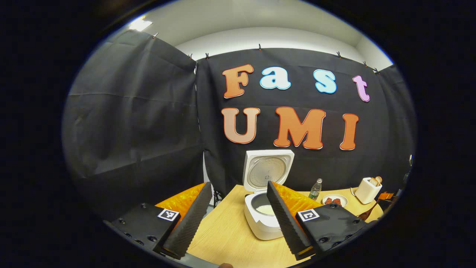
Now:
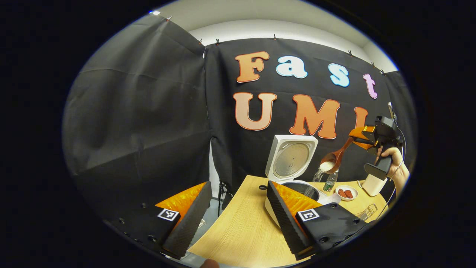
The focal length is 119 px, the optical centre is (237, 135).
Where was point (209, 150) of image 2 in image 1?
[203, 162]
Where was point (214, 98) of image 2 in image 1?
[205, 113]
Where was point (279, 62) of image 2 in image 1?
[263, 75]
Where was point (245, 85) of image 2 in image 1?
[232, 101]
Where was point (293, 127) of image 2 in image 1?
[278, 140]
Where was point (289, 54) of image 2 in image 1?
[273, 65]
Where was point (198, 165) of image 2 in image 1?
[192, 176]
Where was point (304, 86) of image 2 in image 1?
[288, 98]
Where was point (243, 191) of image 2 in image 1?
[228, 199]
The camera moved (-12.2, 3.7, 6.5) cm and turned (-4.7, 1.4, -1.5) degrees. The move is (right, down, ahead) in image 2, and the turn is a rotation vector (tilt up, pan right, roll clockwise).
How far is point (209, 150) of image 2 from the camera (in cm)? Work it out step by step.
Match in image 1: (203, 162)
Lens distortion: small
Corrected for the turn = (203, 162) rotated by (4.7, -1.4, 1.5) degrees = (200, 151)
Shift in x = 200 - 209 = -9 px, too small to triangulate
Depth by eye ≈ 107.8 cm
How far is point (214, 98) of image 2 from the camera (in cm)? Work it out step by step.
Match in image 1: (205, 113)
Lens distortion: too large to triangulate
Depth by eye ≈ 96.2 cm
